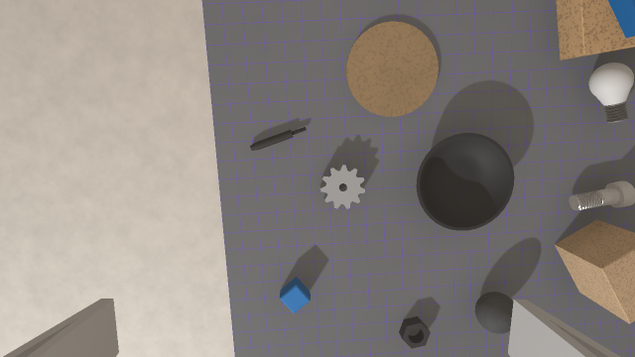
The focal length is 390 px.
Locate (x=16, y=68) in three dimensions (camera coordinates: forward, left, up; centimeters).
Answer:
(114.4, 87.3, 31.8)

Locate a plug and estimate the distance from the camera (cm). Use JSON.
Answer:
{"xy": [275, 139], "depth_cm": 36.8}

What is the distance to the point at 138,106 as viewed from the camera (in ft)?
3.856

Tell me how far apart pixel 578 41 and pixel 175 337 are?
4.414 feet

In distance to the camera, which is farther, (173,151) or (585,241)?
(173,151)

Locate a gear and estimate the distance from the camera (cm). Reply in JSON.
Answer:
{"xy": [347, 190], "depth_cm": 37.1}

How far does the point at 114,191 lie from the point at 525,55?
118.5cm

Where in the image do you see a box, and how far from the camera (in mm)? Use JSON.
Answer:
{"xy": [603, 266], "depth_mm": 342}

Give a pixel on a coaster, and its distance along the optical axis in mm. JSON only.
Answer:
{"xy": [392, 68], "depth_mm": 366}

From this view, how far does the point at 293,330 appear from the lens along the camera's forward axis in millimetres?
408

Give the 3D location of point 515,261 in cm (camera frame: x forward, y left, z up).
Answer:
(40.6, -20.4, -8.5)

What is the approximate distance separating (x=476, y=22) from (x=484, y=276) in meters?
0.251

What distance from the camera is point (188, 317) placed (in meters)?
1.289

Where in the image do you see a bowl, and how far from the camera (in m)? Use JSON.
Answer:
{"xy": [464, 181], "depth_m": 0.386}

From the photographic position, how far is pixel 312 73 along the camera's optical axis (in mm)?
367

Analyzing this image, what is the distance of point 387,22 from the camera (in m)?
0.359

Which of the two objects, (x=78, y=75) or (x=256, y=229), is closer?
(x=256, y=229)

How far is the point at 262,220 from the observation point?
0.388 m

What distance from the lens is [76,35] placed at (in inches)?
44.73

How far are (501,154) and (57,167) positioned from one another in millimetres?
1268

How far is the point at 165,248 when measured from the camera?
124.9 centimetres

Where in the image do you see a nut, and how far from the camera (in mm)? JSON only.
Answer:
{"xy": [417, 338], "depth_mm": 408}
